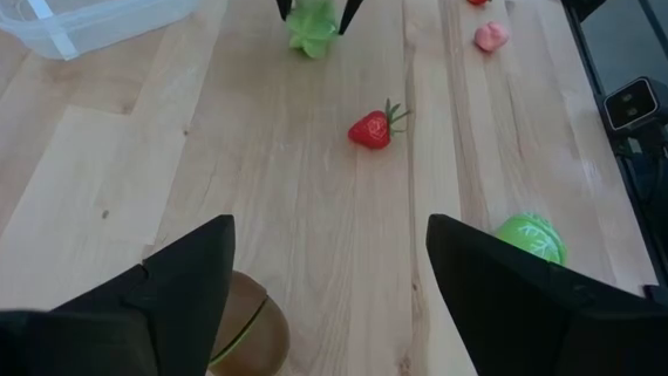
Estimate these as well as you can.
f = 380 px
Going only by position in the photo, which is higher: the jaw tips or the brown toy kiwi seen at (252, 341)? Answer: In the photo, the jaw tips appear higher than the brown toy kiwi seen at (252, 341).
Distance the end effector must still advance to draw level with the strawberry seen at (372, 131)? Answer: 206 mm or so.
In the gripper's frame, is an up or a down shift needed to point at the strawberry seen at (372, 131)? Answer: For pointing at the strawberry seen at (372, 131), the required vertical shift in gripper coordinates is down.
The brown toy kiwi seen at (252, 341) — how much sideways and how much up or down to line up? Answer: Move 36 mm left and 101 mm down to align with the brown toy kiwi seen at (252, 341).
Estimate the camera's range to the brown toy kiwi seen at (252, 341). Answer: 204 mm from the camera.
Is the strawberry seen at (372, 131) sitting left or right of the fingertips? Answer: Right for the strawberry seen at (372, 131).
